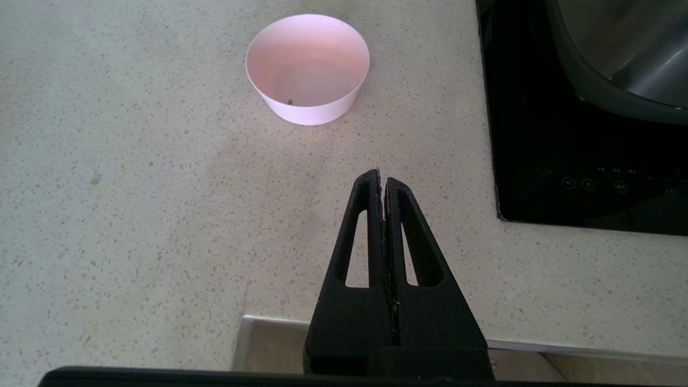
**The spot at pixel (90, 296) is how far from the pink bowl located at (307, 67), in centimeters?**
28.1

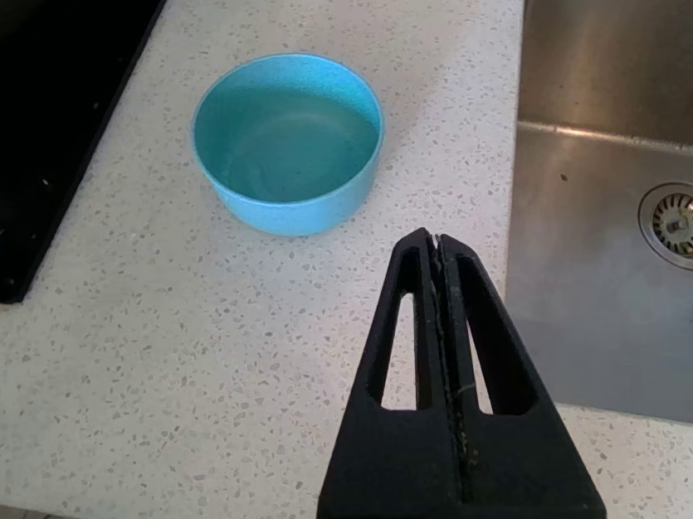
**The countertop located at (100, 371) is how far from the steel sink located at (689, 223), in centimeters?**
53.7

